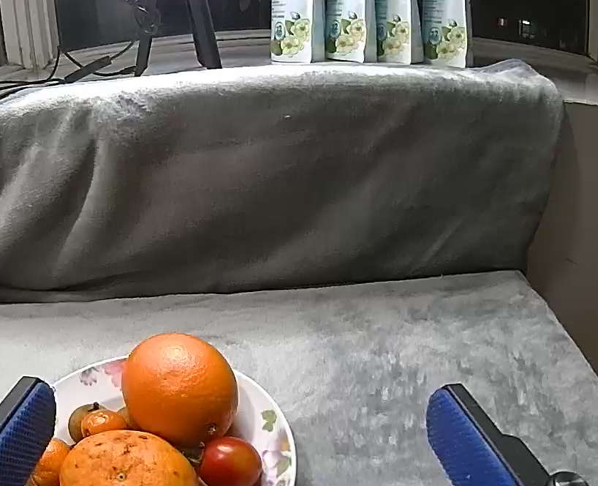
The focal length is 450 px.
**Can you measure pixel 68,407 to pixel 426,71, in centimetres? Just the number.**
39.1

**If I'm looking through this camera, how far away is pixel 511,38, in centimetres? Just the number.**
106.2

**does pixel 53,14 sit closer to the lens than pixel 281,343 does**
No.

